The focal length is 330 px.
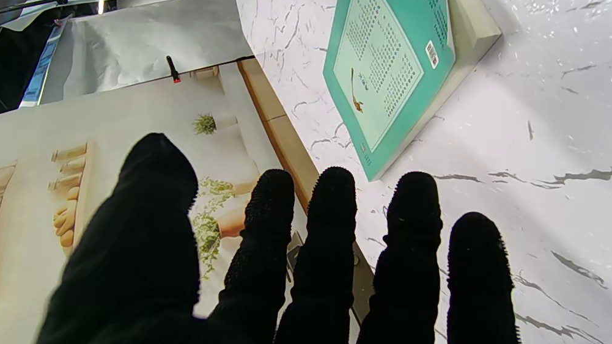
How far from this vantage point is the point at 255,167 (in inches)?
34.61

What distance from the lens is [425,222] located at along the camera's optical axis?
0.358ft

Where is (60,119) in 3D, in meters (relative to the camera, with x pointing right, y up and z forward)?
(-0.771, 0.164, 1.075)

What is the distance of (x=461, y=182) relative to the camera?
0.217 metres

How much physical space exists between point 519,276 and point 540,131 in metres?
0.091

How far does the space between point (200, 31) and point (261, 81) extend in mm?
1551

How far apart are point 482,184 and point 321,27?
0.255 m

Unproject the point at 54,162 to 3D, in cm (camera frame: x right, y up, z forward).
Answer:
(-69.6, 2.5, 94.6)

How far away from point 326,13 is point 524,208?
26.8 cm

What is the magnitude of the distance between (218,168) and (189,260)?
84.1 cm

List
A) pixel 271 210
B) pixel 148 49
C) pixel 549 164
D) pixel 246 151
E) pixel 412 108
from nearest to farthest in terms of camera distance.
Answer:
1. pixel 271 210
2. pixel 549 164
3. pixel 412 108
4. pixel 246 151
5. pixel 148 49

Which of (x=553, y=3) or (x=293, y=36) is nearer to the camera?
(x=553, y=3)

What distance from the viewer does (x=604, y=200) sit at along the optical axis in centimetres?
13.2

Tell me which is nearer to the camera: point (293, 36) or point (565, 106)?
point (565, 106)

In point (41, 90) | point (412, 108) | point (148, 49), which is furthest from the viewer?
point (148, 49)

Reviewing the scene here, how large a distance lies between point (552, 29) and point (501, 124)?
51mm

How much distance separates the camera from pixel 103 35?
2518 millimetres

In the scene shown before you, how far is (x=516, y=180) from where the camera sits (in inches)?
6.80

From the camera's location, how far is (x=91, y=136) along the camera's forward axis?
101.4cm

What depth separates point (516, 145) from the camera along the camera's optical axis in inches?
6.55

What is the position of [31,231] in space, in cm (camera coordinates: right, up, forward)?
(-63.6, -13.8, 78.4)

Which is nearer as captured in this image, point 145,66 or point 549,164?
point 549,164

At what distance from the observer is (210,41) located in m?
2.263
